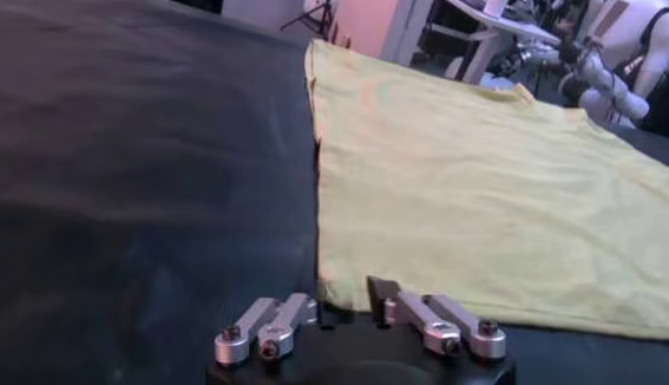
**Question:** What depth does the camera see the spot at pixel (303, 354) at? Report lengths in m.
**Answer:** 0.155m.

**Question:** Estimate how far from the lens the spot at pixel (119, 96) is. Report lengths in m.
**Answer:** 0.347m.

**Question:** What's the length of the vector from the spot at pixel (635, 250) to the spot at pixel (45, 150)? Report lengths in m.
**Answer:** 0.523m.

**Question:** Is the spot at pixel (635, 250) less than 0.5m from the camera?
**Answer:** Yep.

